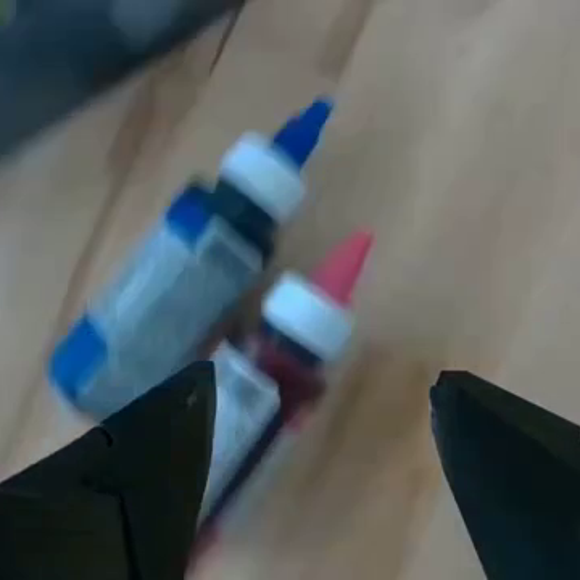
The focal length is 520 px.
Q1. If the image were flipped top to bottom before planning, on which side, right or left, would the blue-tipped bottle at [139, 332] appear?
A1. left

Q2. Placing cropped thumbnails of the red-tipped bottle at [268, 364] and the blue-tipped bottle at [139, 332] side by side in their original left-to-right order, which would be at the right end, the blue-tipped bottle at [139, 332] or the red-tipped bottle at [268, 364]?
A2. the red-tipped bottle

